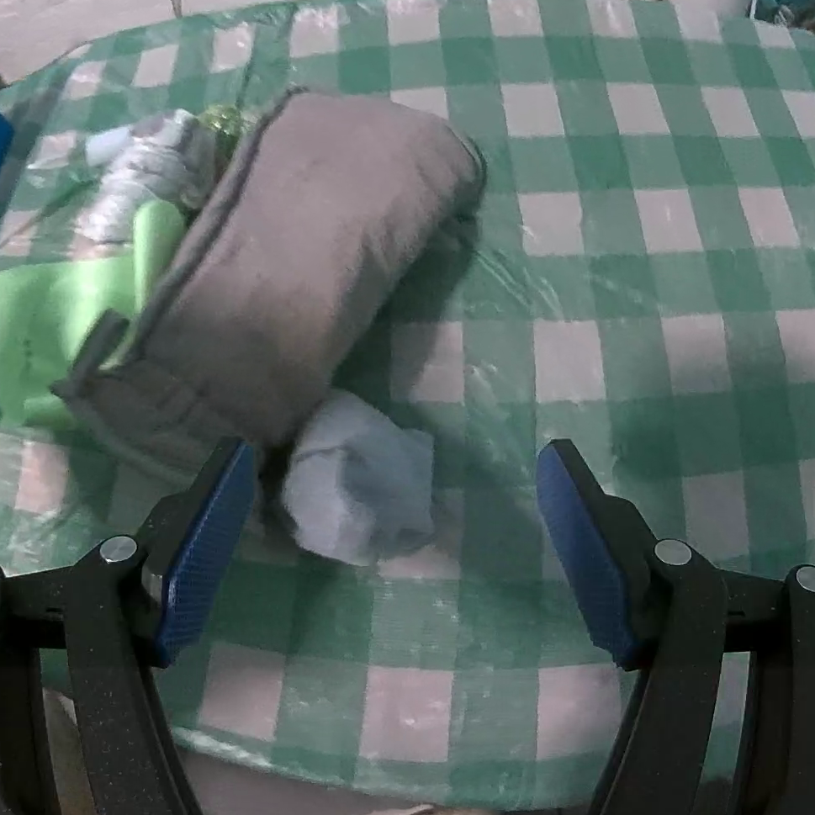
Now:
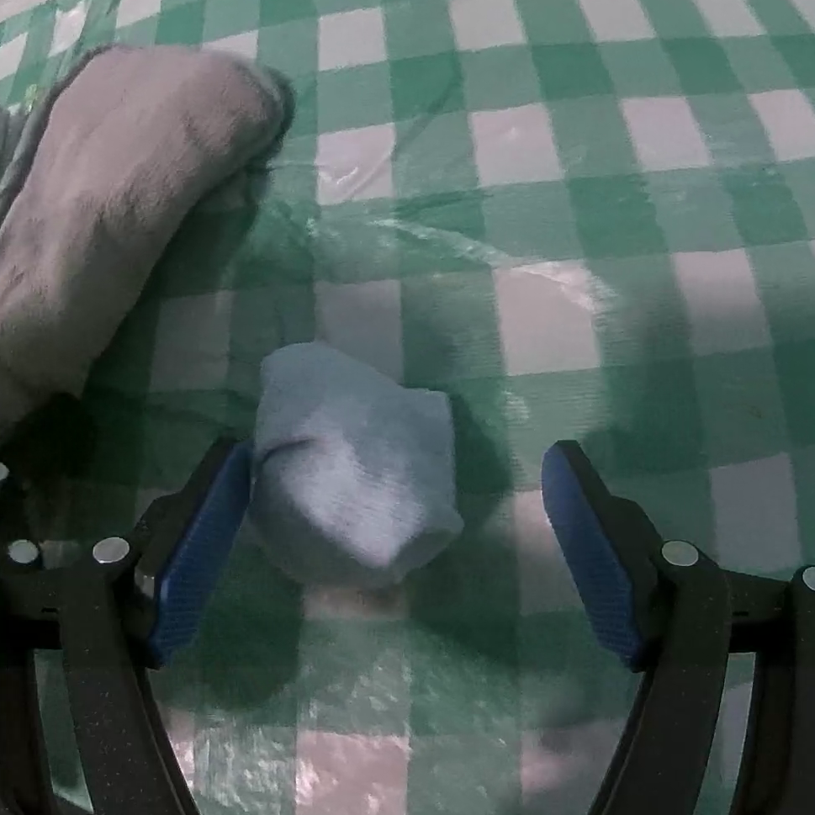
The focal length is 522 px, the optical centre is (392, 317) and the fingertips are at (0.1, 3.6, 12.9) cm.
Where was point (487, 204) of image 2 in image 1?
[654, 267]
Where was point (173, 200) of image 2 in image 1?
[424, 234]
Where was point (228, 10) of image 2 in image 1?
[412, 64]
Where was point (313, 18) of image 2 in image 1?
[495, 86]
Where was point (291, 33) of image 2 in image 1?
[476, 96]
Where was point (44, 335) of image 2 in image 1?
[314, 336]
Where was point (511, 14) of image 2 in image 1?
[656, 105]
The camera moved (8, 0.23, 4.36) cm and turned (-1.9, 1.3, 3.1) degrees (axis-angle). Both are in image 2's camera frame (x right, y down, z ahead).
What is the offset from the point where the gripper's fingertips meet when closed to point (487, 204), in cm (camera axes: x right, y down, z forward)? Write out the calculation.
Same point in image 1: (654, 267)
Lens distortion: too large to triangulate
Depth by eye ≈ 17.3 cm
Right of the camera = (x − centre x) × depth / focal length = (487 − 392) × 17.3 / 522 = 3.1 cm
Down from the camera = (y − centre y) × depth / focal length = (204 − 317) × 17.3 / 522 = -3.7 cm
Offset = (right, down, depth) − fingertips = (3.1, -3.7, 17.3) − (0.1, 3.6, 12.9) = (3.0, -7.3, 4.4) cm
Is that point where the fingertips would close? no
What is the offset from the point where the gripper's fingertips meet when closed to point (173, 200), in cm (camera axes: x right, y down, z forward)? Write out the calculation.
Same point in image 1: (424, 234)
Lens distortion: too large to triangulate
Depth by eye ≈ 15.6 cm
Right of the camera ≈ -7.1 cm
Down from the camera ≈ -3.8 cm
Offset = (right, down, depth) − fingertips = (-7.1, -3.8, 15.6) − (0.1, 3.6, 12.9) = (-7.2, -7.4, 2.7) cm
Is that point where the fingertips would close? no
